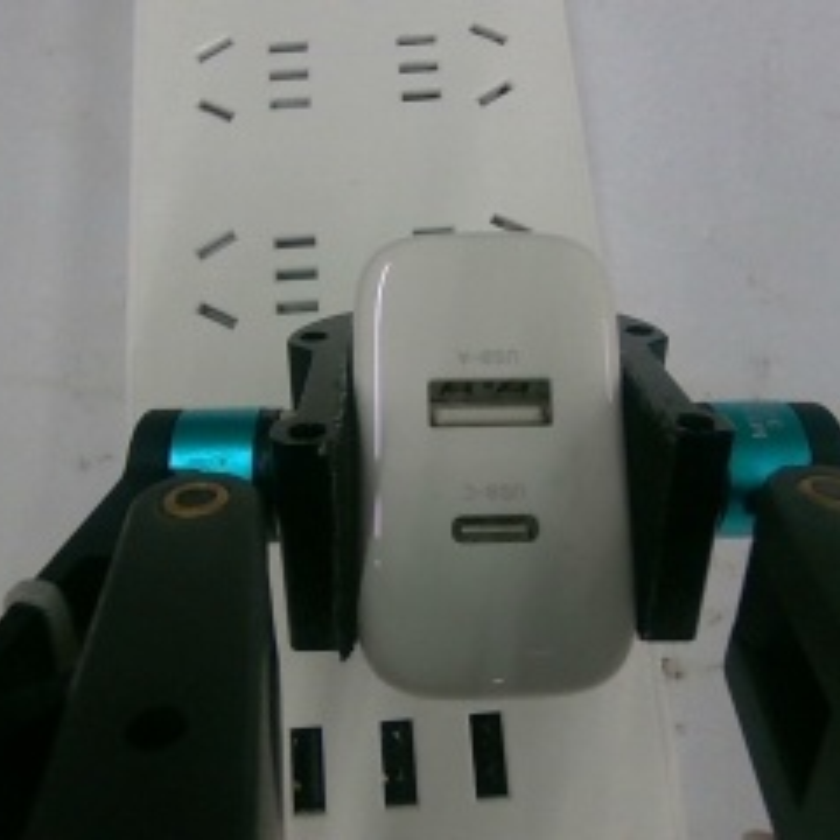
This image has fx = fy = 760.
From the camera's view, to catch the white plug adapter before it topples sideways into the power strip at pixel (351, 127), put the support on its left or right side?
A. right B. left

B

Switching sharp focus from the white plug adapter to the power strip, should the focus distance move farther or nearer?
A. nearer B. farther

B

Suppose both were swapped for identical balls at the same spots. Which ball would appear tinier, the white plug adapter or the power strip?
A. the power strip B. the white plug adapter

A

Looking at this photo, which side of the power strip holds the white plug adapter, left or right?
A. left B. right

B

